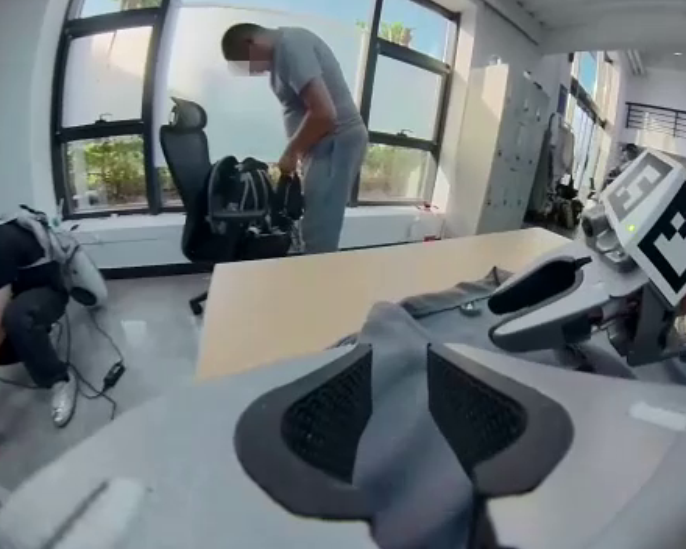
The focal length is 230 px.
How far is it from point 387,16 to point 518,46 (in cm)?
158.6

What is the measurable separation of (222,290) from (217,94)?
1.853m

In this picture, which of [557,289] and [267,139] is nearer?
[557,289]

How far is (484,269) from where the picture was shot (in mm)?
414

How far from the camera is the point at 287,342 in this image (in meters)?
0.257

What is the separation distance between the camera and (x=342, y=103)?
809mm

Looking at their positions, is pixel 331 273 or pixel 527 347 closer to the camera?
pixel 527 347

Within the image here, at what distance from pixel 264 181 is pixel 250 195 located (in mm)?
100

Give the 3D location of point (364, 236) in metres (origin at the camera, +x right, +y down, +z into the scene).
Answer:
(0.175, -0.326, 1.994)

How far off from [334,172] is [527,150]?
201.3 cm

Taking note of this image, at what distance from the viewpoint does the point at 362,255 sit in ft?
1.478

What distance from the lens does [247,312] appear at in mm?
292

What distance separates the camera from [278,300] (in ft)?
1.049

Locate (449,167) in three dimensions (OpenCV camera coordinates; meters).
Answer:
(1.021, -1.035, 1.962)

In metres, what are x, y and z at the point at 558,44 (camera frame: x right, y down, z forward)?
(2.356, -2.592, 1.140)

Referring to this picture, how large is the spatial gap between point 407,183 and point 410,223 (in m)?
0.528

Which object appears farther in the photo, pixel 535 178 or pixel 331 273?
pixel 535 178

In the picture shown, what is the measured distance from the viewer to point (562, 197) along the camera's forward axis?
250.8 cm

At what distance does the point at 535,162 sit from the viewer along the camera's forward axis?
5.555 ft

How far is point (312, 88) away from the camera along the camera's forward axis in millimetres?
717

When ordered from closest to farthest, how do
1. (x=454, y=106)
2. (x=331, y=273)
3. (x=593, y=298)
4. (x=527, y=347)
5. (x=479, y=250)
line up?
(x=593, y=298), (x=527, y=347), (x=331, y=273), (x=479, y=250), (x=454, y=106)

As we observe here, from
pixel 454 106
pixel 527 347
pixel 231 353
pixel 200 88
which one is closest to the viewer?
pixel 527 347

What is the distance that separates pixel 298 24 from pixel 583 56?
17.724 feet
